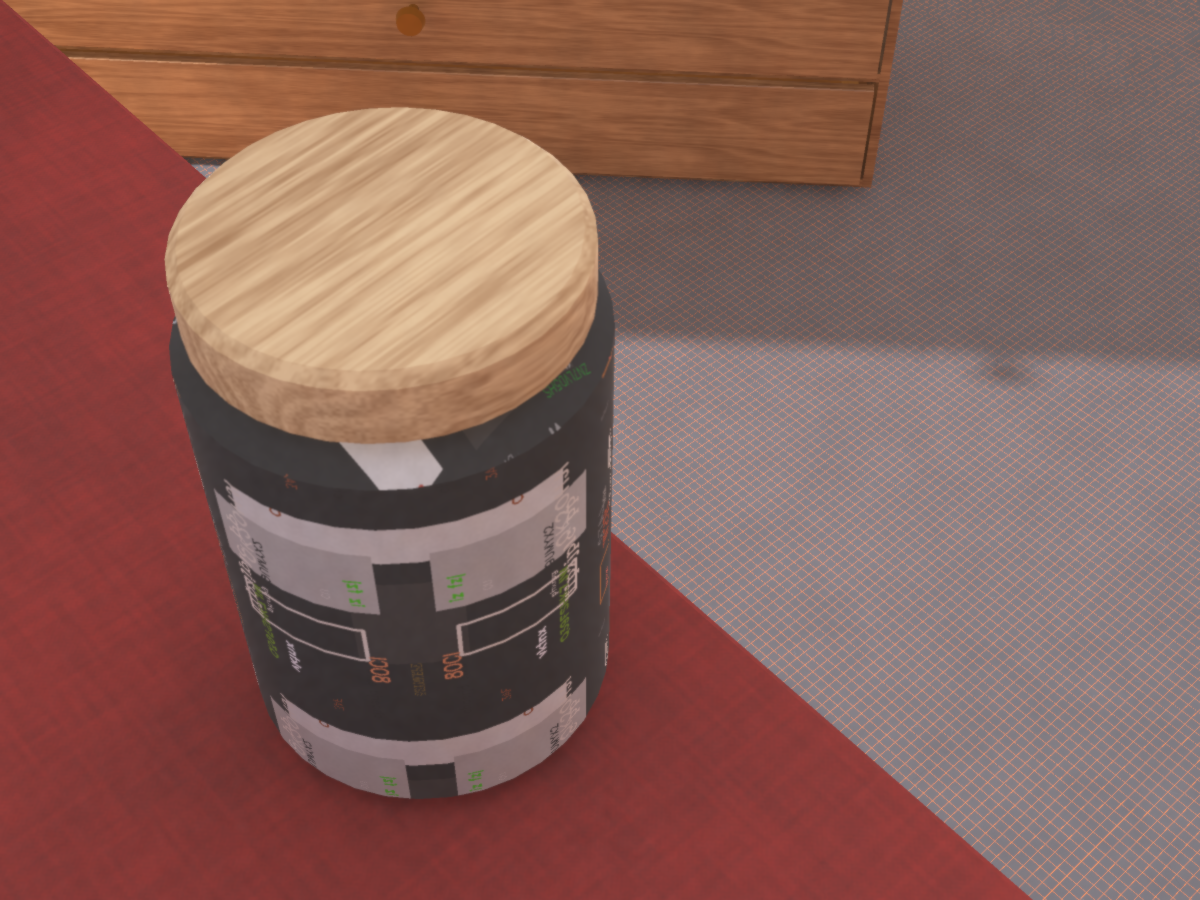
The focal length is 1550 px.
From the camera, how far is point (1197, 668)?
1192mm

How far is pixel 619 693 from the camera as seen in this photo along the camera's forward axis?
1.044ft

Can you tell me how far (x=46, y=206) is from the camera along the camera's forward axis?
42.2 cm

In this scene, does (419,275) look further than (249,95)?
No

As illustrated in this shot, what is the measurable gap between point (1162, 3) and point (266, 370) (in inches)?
71.89

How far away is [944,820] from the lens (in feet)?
3.618

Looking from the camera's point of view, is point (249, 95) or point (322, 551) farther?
point (249, 95)

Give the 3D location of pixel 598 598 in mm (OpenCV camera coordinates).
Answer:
(0, 27, 287)

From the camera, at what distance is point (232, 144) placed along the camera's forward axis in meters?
1.580

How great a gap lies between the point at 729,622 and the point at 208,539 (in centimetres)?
90.1

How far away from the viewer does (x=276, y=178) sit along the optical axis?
0.806 ft

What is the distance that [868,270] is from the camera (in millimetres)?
1500

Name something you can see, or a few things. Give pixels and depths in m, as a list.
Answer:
- jar (404, 439): 0.225 m

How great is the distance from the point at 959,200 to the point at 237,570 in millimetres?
1403

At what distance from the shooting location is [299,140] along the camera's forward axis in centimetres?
25.2

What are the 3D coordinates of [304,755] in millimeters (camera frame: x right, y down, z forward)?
(-57, 59, 299)

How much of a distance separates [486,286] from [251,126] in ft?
4.618

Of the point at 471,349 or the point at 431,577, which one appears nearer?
the point at 471,349
